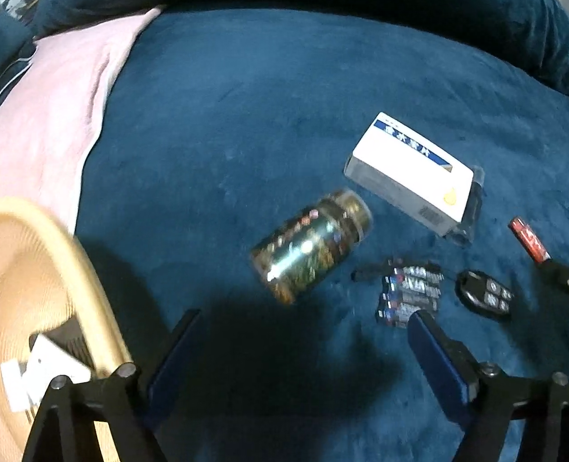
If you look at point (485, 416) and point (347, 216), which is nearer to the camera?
point (485, 416)

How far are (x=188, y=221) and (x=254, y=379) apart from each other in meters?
0.133

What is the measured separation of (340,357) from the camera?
0.180 metres

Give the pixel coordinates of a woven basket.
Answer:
(6, 253)

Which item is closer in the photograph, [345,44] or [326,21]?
[345,44]

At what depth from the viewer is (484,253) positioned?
21.2 centimetres

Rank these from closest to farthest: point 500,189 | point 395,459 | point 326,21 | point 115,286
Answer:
1. point 395,459
2. point 115,286
3. point 500,189
4. point 326,21

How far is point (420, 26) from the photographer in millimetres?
378

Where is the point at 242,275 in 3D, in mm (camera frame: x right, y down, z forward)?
(-32, 33, 203)

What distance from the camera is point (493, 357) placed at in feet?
0.563

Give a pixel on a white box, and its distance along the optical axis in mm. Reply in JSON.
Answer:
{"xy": [409, 172], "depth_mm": 206}

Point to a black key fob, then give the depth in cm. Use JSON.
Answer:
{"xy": [485, 296], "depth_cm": 18.2}

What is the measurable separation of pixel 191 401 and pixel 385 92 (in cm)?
36.7

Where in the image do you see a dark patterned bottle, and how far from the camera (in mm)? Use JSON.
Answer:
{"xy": [312, 249], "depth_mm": 167}

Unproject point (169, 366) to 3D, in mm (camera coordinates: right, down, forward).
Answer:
(-39, 44, 79)

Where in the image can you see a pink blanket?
(42, 105)

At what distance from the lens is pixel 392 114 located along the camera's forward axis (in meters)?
0.274

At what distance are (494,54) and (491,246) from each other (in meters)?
0.482

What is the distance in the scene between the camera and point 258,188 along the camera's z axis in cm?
23.1

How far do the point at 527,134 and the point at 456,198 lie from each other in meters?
0.274

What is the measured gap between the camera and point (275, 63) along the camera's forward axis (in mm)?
307

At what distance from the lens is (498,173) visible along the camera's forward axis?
24.9 cm
